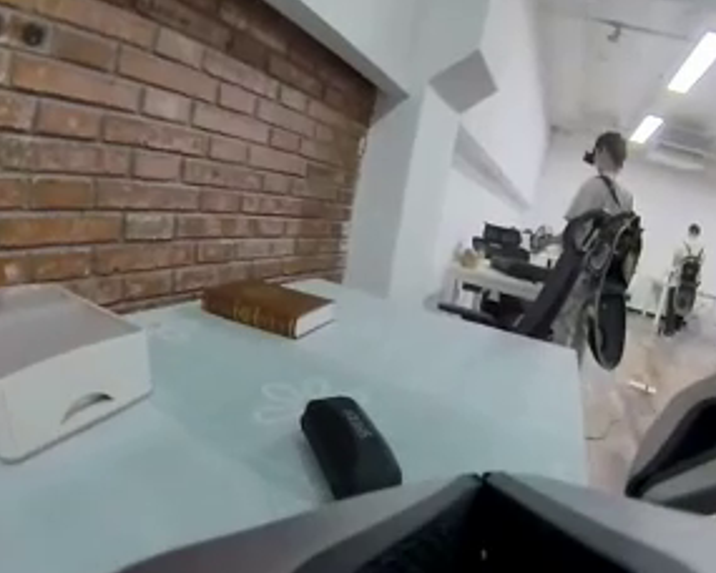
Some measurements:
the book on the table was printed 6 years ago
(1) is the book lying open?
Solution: no, the book is closed.
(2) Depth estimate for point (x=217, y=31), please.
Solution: 0.75 m.
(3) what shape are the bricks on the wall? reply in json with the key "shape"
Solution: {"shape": "rectangular"}
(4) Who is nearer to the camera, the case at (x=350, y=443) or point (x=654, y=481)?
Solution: Point (x=654, y=481).
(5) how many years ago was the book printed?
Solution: 6 years ago
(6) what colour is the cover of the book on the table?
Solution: brown
